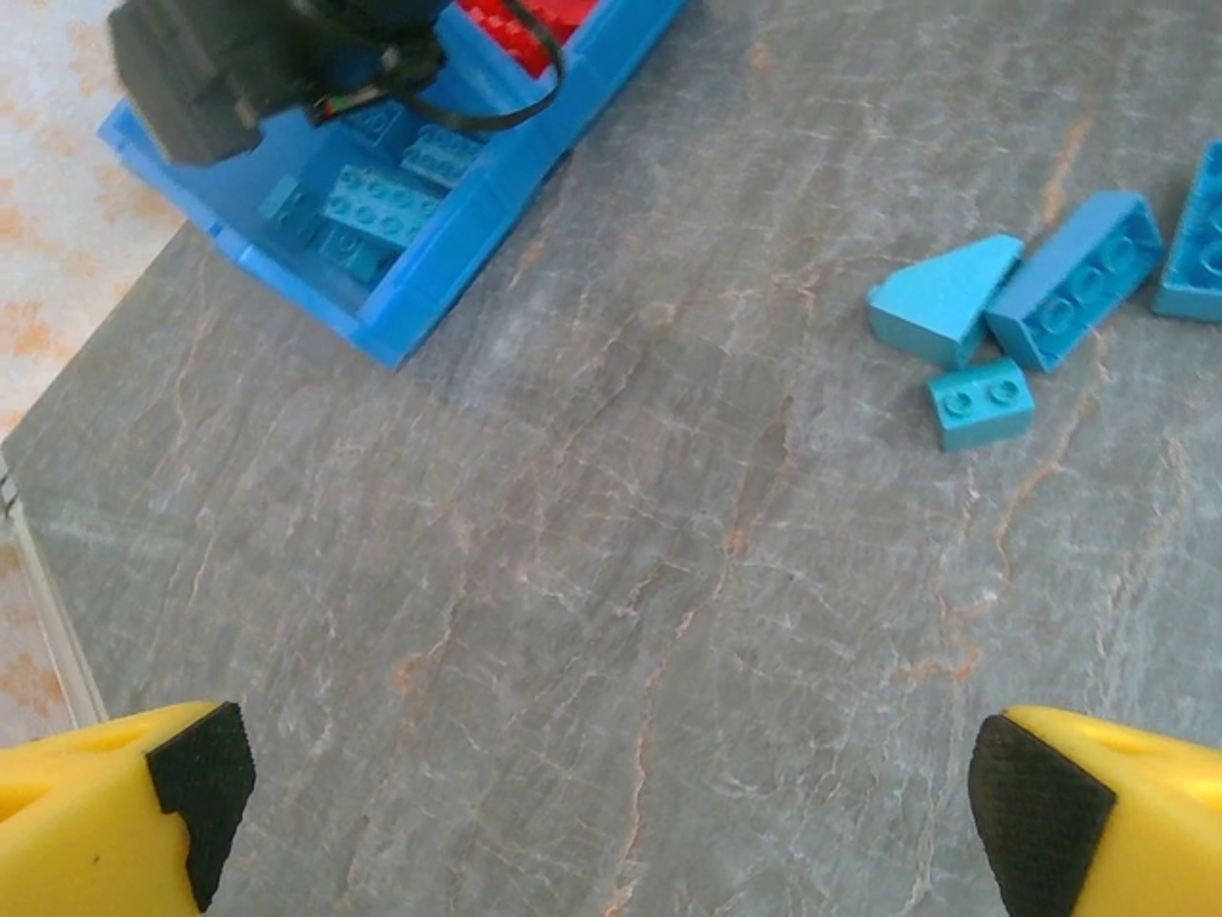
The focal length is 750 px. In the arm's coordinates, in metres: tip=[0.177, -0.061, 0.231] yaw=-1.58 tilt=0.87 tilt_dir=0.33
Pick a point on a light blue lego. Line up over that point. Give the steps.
Light blue lego: pixel (1104, 249)
Going straight down, the gripper lands at: (832, 735)
Error right in the image ≈ 0.120 m
Error up in the image ≈ 0.171 m
Image right, in the arm's axes = (cos(yaw), sin(yaw)) = (cos(-1.58), sin(-1.58)) = (-0.009, -1.000)
Image up, in the arm's axes = (-sin(yaw), cos(yaw)) = (1.000, -0.009)
Move = error right * image right + error up * image up = 0.120 * (-0.009, -1.000) + 0.171 * (1.000, -0.009) = (0.170, -0.122) m
Goal = tip + move = (0.177, -0.061) + (0.170, -0.122) = (0.347, -0.183) m
Distance to move = sqrt(0.170^2 + (-0.122)^2) = 0.209 m
Lined up already (within 0.02 m)? 0.209 >= 0.02, so no
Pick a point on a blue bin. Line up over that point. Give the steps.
Blue bin: pixel (388, 306)
Going straight down, the gripper lands at: (832, 735)
Error right in the image ≈ -0.194 m
Error up in the image ≈ 0.209 m
Image right, in the arm's axes = (cos(yaw), sin(yaw)) = (cos(-1.58), sin(-1.58)) = (-0.009, -1.000)
Image up, in the arm's axes = (-sin(yaw), cos(yaw)) = (1.000, -0.009)
Move = error right * image right + error up * image up = -0.194 * (-0.009, -1.000) + 0.209 * (1.000, -0.009) = (0.211, 0.192) m
Goal = tip + move = (0.177, -0.061) + (0.211, 0.192) = (0.388, 0.131) m
Distance to move = sqrt(0.211^2 + 0.192^2) = 0.285 m
Lined up already (within 0.02 m)? 0.285 >= 0.02, so no
